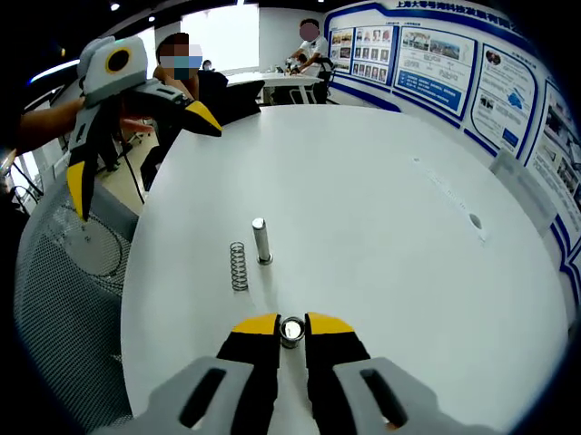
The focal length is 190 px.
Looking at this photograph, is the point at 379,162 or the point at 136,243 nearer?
the point at 136,243

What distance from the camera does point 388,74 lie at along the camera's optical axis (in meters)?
1.89

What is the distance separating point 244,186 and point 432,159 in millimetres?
496

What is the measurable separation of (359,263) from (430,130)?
850 millimetres

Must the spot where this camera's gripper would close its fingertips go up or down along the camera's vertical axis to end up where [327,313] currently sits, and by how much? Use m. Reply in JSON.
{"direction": "down", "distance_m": 0.021}

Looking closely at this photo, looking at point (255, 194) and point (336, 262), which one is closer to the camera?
point (336, 262)

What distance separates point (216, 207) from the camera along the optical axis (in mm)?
254

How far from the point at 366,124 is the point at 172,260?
0.62 metres

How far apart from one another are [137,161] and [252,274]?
10.039 feet

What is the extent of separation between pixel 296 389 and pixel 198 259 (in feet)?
0.55

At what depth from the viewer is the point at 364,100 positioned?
2.63 meters

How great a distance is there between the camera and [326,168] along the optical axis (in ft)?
1.07

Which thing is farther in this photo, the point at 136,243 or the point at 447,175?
the point at 447,175

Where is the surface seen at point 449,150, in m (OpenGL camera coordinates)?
(0.584, 0.276, -0.501)

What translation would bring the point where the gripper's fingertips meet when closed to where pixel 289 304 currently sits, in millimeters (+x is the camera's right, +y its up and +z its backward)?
(-9, -14, -44)

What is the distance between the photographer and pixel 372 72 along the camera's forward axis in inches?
84.49

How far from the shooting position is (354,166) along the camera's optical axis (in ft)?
1.10

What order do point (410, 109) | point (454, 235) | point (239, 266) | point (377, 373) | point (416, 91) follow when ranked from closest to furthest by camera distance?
point (377, 373), point (239, 266), point (454, 235), point (416, 91), point (410, 109)

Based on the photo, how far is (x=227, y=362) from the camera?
52 millimetres

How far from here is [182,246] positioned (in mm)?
208

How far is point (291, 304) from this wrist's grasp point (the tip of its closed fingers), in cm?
4.6

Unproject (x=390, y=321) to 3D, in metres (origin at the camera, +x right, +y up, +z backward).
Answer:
(0.096, -0.096, -0.155)

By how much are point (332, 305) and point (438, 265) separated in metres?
0.16

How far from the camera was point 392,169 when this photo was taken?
1.118 ft

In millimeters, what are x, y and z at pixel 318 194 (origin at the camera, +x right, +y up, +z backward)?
(35, 44, -277)

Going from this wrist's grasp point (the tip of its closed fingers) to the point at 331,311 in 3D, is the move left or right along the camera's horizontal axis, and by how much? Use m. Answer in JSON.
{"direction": "right", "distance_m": 0.032}

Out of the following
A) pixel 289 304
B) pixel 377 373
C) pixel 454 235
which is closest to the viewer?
pixel 377 373
